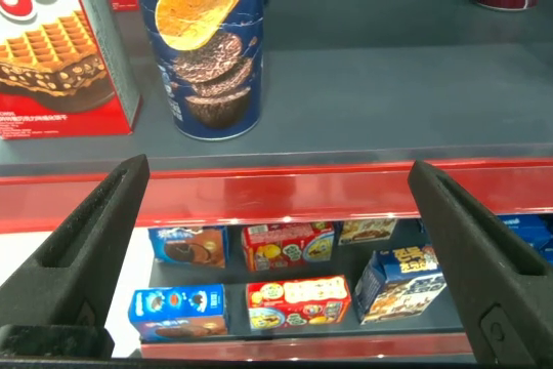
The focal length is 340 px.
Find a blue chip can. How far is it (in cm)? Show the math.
Pixel: (206, 67)
Edge pixels: (160, 70), (261, 70)
Apparent size = 261 - 160 = 101 px
True size ≈ 6.3 cm
Depth = focal length × true size / apparent size = 340 × 6.3 / 101 = 21.2 cm
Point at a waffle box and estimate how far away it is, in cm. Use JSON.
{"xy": [42, 67], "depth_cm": 19.8}
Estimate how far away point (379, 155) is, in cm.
23.3
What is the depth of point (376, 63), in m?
0.292
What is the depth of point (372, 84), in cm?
27.4
